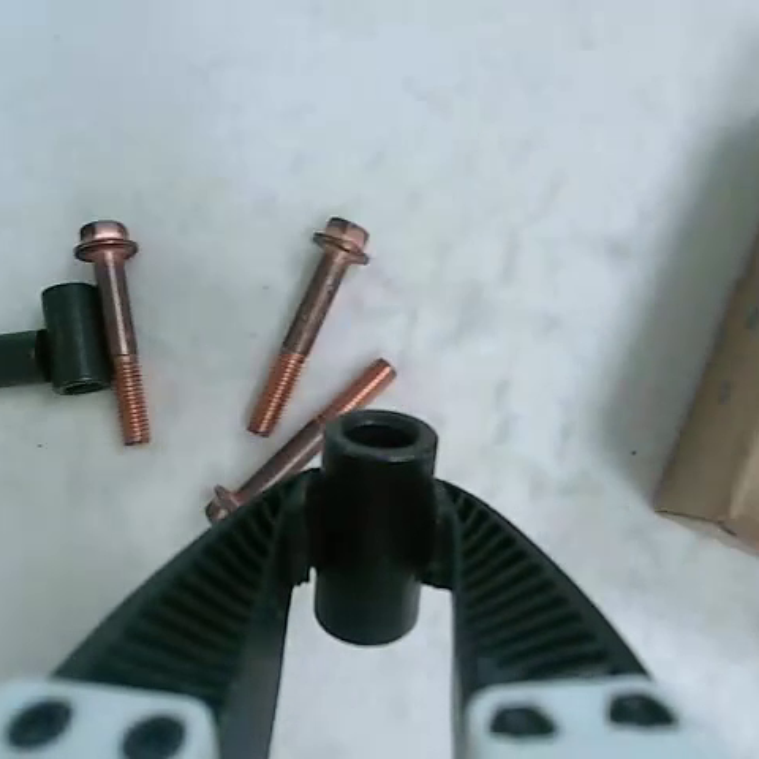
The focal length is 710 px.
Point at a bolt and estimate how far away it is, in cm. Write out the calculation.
Pixel: (342, 237)
Edges: (285, 405), (350, 222)
Size in the image = √((350 − 285)² + (405 − 222)²) = 194 px
Physical size ≈ 6.3 cm
Depth = focal length × physical size ÷ size in the image = 710 × 6.3 ÷ 194 = 23.1 cm
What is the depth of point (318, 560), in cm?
12.7
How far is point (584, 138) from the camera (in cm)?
24.3
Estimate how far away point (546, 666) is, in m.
0.085
